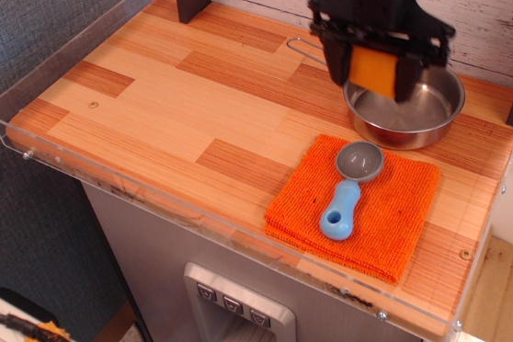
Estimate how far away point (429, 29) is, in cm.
36.3
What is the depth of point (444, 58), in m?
0.374
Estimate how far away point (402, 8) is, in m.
0.375
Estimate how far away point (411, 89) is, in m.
0.396
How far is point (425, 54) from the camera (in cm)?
37.4
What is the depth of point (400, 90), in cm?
40.2
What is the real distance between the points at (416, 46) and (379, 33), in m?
0.030
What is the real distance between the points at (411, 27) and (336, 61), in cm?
6.4
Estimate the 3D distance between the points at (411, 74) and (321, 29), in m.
0.072
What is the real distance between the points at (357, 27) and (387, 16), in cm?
4.1
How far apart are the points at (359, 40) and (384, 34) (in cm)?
1.9
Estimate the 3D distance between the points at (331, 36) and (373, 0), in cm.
4.7
